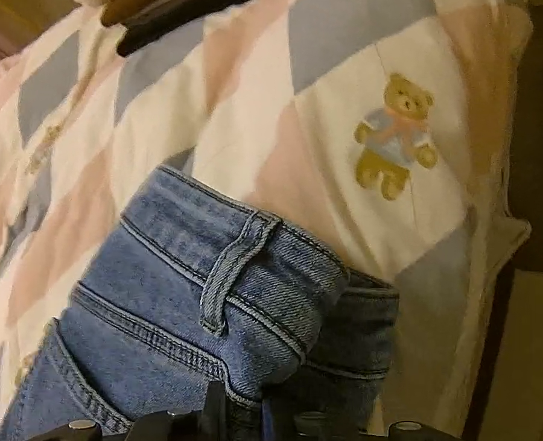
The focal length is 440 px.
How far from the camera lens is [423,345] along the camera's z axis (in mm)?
222

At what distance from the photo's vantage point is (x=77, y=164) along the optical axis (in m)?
0.470

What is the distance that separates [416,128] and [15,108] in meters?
0.640

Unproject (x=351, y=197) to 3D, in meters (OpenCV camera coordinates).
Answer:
(0.044, -0.013, 0.248)

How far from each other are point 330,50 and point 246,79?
0.301 ft

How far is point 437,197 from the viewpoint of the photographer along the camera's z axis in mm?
248

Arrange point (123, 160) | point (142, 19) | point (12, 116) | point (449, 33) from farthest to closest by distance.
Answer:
point (12, 116) > point (142, 19) > point (123, 160) > point (449, 33)

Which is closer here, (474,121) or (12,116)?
(474,121)

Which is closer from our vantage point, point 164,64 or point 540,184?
point 164,64

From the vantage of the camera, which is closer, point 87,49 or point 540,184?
point 87,49

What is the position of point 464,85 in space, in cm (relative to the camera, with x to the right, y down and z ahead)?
(12.9, -9.4, 27.7)

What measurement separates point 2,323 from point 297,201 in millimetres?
317

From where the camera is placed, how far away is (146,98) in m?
0.443

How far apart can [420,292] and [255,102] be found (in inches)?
7.19

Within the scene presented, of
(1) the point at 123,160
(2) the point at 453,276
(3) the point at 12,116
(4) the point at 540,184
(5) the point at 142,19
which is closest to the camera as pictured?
(2) the point at 453,276

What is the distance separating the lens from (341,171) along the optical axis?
25.5 centimetres

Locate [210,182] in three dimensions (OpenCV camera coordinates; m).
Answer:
(-0.043, -0.028, 0.326)

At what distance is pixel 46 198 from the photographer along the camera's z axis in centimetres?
48.7

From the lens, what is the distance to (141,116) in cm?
43.3

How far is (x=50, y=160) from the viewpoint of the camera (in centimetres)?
52.5

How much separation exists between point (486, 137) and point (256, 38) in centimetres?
22.0

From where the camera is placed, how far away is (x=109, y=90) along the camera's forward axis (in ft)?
1.679

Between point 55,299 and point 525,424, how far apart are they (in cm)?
66.5
